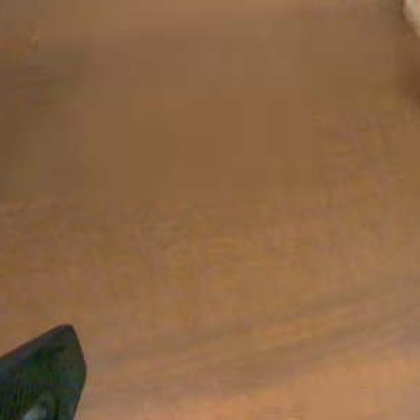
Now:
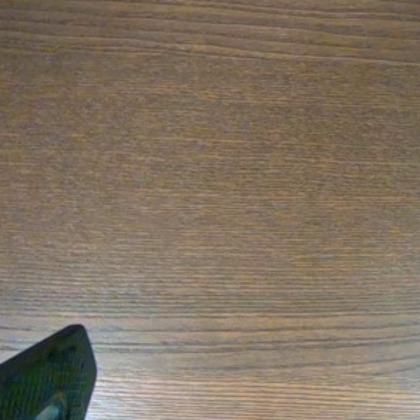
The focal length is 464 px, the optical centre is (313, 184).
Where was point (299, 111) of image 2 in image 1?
[275, 166]
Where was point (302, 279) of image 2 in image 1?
[306, 288]
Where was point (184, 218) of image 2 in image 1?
[206, 263]
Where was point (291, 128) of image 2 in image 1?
[272, 179]
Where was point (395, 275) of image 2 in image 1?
[374, 267]
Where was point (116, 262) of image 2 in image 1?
[159, 311]
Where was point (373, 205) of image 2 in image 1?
[345, 220]
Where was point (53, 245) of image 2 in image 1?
[106, 309]
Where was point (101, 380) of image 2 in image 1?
[164, 412]
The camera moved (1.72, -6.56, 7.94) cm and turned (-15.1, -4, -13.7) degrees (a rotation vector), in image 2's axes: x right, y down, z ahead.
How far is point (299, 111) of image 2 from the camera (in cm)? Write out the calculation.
Same point in image 1: (275, 166)
Lens distortion: small
With the camera's turn undone = (275, 166) rotated by (15.1, 4, 13.7) degrees = (327, 36)
Parallax in y = 36 − 111 = -75 px
Pixels from centre = 36 − 184 = -148 px
Depth = (focal length × move down − pixels from centre × move ahead) / parallax = (464 × (-6.56) − (-148) × 7.94) / (-75) = (-3043.84 − (-1175.12)) / (-75) = -1868.72 / (-75) = 24.9 cm
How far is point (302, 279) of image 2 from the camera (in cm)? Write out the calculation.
Same point in image 1: (306, 288)
Lens distortion: small
With the camera's turn undone = (306, 288) rotated by (15.1, 4, 13.7) degrees = (329, 164)
Parallax in y = 164 − 279 = -115 px
Pixels from centre = 164 − 184 = -20 px
Depth = (focal length × move down − pixels from centre × move ahead) / parallax = (464 × (-6.56) − (-20) × 7.94) / (-115) = (-3043.84 − (-158.8)) / (-115) = -2885.04 / (-115) = 25.1 cm
